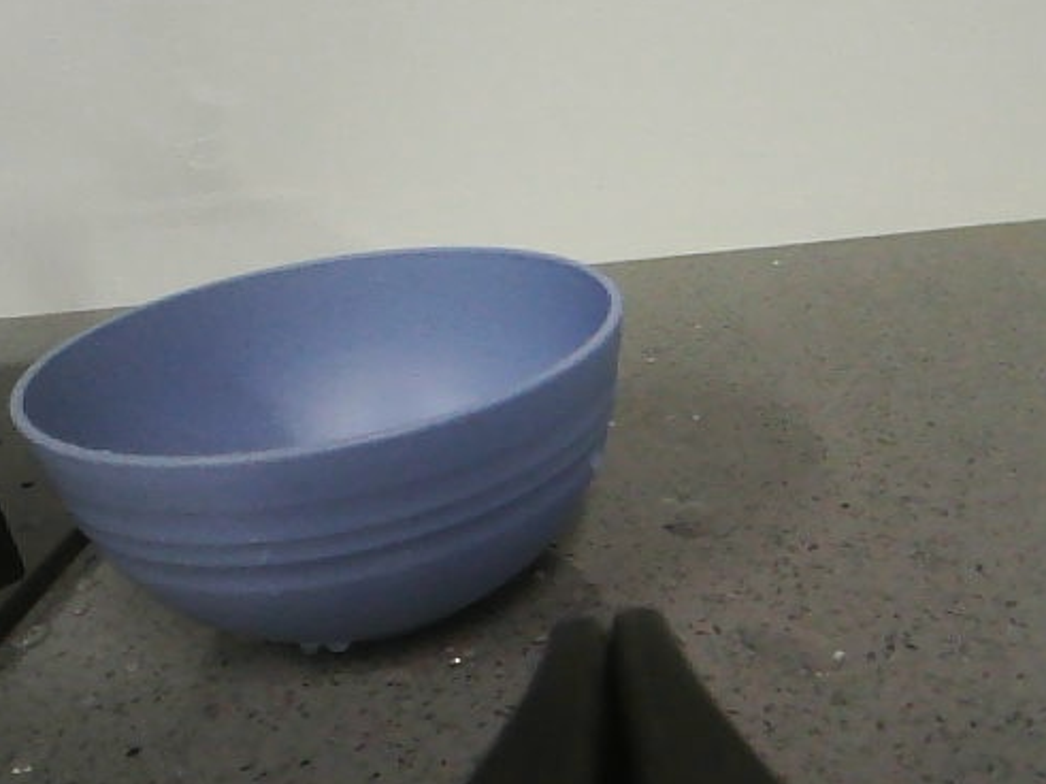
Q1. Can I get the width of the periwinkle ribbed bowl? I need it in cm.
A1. I'd estimate 12.0 centimeters.

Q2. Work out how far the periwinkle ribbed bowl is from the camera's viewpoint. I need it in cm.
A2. Roughly 19.9 centimeters.

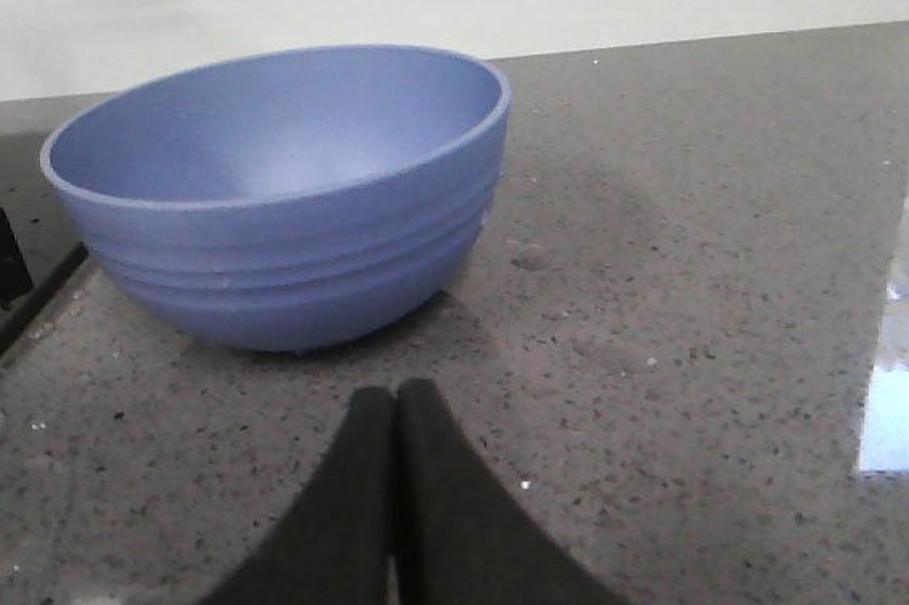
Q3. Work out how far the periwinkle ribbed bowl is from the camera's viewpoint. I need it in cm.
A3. Roughly 19.8 centimeters.

